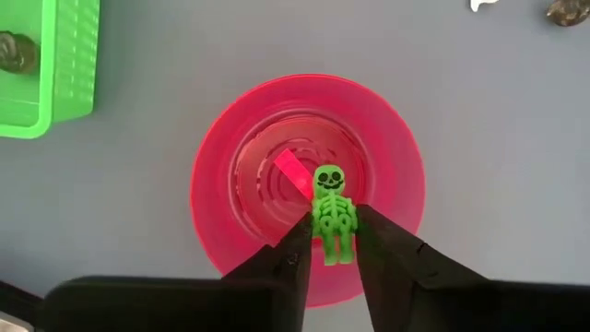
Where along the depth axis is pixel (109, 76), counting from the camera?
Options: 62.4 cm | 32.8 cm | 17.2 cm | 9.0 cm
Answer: 17.2 cm
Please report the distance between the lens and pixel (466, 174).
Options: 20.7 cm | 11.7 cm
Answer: 20.7 cm
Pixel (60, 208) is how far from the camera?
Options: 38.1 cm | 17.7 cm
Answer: 17.7 cm
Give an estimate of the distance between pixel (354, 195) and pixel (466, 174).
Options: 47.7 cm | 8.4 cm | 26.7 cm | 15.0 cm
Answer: 8.4 cm
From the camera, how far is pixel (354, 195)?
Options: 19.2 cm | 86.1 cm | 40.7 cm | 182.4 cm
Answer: 19.2 cm
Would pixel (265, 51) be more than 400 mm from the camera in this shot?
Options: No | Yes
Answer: No
